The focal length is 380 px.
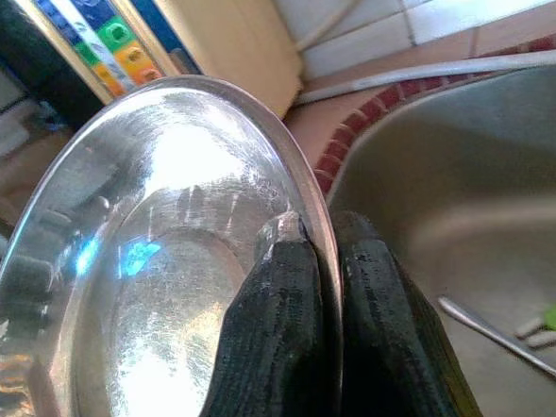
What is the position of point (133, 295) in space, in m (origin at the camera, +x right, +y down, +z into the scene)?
(-0.063, 0.038, 0.166)

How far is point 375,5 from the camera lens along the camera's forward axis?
0.352 metres

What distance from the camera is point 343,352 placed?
0.067 m

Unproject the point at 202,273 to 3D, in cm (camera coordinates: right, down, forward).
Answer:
(-2.9, 2.4, 14.4)

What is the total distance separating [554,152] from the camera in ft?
0.941

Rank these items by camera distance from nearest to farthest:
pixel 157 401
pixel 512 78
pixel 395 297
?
pixel 395 297
pixel 157 401
pixel 512 78

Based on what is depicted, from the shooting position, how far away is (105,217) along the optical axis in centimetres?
18.1

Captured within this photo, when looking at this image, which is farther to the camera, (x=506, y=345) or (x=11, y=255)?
(x=506, y=345)

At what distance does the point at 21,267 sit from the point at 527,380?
0.314 metres

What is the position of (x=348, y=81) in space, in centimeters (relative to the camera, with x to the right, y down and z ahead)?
(7.0, -12.6, 37.4)

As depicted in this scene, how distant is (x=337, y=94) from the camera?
14.43 inches

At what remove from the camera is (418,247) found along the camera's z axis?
1.121 feet

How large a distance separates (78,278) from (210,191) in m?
0.088

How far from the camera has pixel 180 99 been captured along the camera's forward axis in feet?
0.436

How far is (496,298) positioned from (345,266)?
28.6 centimetres

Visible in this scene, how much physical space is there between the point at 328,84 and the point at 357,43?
0.051 m

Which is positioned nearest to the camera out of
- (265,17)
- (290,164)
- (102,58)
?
(290,164)

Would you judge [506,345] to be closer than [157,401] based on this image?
No

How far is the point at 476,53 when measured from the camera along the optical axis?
298 millimetres

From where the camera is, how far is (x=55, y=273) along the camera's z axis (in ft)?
0.591

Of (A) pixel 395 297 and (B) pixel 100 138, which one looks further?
(B) pixel 100 138

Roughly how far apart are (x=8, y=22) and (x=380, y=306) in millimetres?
393

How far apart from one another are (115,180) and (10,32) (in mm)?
259
